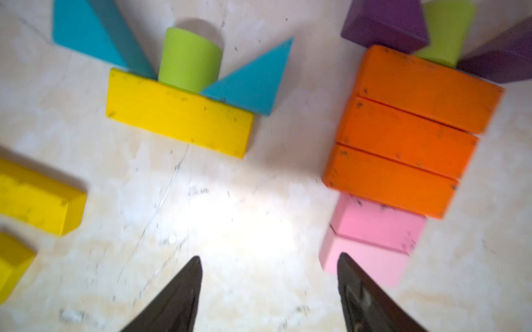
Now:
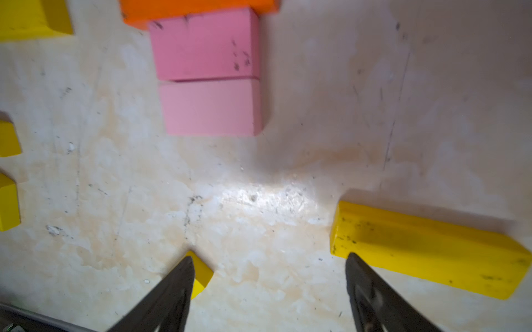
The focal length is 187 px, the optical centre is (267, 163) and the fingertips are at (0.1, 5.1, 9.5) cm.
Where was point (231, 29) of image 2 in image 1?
[410, 225]
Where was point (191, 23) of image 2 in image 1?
[385, 211]
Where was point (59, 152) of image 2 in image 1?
[148, 240]
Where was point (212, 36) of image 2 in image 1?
[396, 224]
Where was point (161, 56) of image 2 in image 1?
[350, 220]
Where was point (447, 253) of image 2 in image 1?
out of view
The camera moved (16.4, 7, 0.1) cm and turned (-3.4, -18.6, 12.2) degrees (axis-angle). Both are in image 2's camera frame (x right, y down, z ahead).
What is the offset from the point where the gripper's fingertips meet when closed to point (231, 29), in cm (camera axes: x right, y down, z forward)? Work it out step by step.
In image 1: (410, 225)
Lens distortion: small
Corrected for the turn = (410, 225) rotated by (3.4, 18.6, -12.2) degrees = (555, 184)
Parallax in x = 555 - 231 = 324 px
Pixels from centre = 555 - 267 = 288 px
Depth = (focal length * move right - pixels from centre * move ahead) / parallax = (187 * 16.4 - 288 * 0.1) / 324 = (3066.8 - 28.8) / 324 = 3038 / 324 = 9.4 cm
Right of the camera: about -1.8 cm
Down from the camera: about -6.3 cm
From the fingertips = (right, down, depth) - fingertips = (-1.8, -6.3, 9.4) - (0.1, 5.1, 9.5) = (-1.9, -11.4, -0.1) cm
Would the fingertips close on that exact spot? no
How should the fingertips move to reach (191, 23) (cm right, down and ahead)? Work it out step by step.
In image 1: (385, 211)
Lens distortion: small
Corrected for the turn = (385, 211) rotated by (3.4, 18.6, -12.2) degrees = (504, 171)
Parallax in x = 504 - 191 = 313 px
Pixels from centre = 504 - 267 = 237 px
Depth = (focal length * move right - pixels from centre * move ahead) / parallax = (187 * 16.4 - 237 * 0.1) / 313 = (3066.8 - 23.7) / 313 = 3043.1 / 313 = 9.7 cm
Right of the camera: about -4.0 cm
Down from the camera: about -6.9 cm
From the fingertips = (right, down, depth) - fingertips = (-4.0, -6.9, 9.7) - (0.1, 5.1, 9.5) = (-4.1, -12.0, 0.2) cm
Would the fingertips close on that exact spot? no
